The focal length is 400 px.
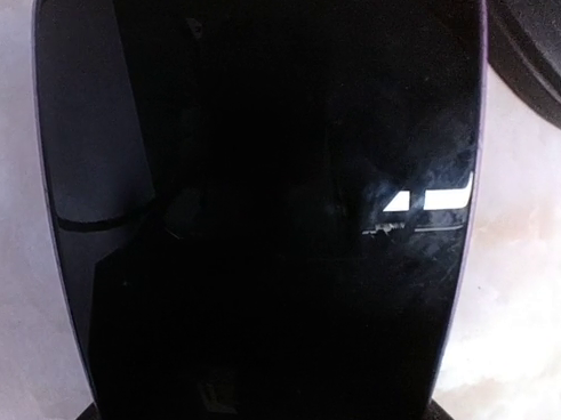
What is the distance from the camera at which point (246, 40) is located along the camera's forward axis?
0.054m

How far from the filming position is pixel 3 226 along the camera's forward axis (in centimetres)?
8.9

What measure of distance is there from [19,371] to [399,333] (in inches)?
3.90

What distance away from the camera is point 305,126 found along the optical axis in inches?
2.28

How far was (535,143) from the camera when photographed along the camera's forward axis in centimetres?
10.4

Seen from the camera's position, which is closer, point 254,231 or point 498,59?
point 254,231

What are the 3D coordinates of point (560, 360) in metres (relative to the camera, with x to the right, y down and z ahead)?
(0.096, 0.050, 0.108)

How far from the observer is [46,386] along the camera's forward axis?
91mm

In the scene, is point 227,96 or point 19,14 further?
point 19,14

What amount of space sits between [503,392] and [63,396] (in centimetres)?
13.1

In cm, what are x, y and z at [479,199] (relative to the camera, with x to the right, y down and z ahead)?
(5.5, -0.3, 10.2)

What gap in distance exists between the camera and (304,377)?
0.070m

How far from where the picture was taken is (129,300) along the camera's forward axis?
0.215 feet

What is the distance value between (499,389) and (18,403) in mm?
146

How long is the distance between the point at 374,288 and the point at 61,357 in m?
0.082

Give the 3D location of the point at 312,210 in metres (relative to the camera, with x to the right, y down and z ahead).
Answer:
(0.005, 0.000, 0.061)

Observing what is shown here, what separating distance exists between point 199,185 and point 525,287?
0.100 m

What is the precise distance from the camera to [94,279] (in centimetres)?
6.4

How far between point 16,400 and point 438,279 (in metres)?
0.114

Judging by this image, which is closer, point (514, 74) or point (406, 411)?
point (406, 411)

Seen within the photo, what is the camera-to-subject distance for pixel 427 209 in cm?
6.2
